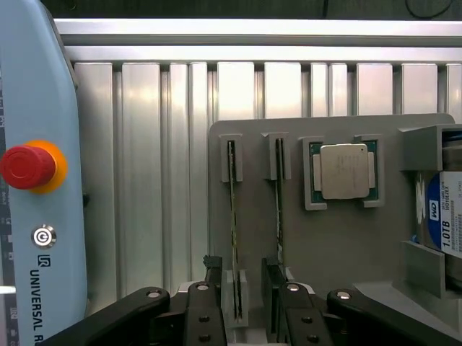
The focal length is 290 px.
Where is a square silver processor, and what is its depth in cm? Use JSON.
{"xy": [343, 162], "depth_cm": 22.2}
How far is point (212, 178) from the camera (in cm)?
23.7
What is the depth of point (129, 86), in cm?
23.8
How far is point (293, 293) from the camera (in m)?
0.103
